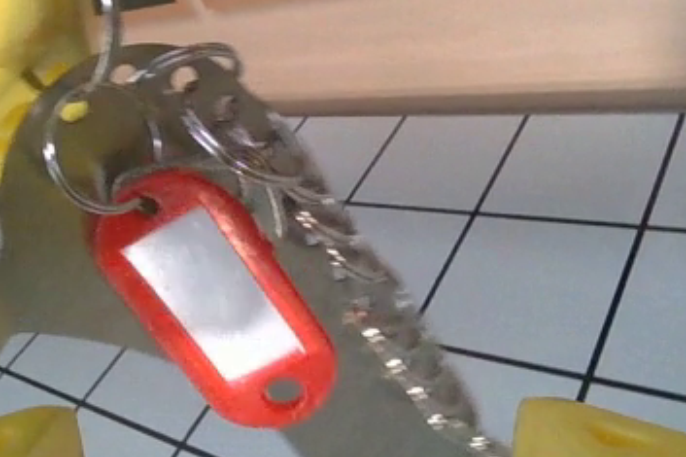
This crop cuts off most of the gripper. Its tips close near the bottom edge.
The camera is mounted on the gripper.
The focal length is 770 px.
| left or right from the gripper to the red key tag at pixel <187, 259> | left |
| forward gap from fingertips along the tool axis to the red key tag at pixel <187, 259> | 3 cm |
